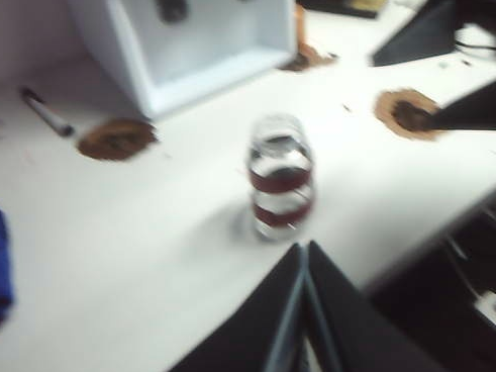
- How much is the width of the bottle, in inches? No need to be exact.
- 2 inches
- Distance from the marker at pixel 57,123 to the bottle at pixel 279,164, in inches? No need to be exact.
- 16 inches
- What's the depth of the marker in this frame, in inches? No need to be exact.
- 25 inches
